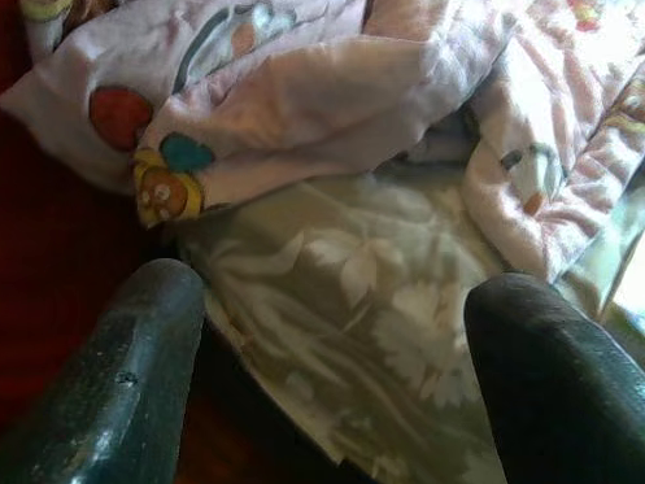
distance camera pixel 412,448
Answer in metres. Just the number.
0.464
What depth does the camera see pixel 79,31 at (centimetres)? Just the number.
47.4
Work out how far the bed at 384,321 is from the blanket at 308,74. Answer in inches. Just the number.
8.0
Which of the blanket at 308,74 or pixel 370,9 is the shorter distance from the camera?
blanket at 308,74
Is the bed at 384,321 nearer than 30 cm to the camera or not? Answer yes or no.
No
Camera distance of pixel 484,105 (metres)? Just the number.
0.461
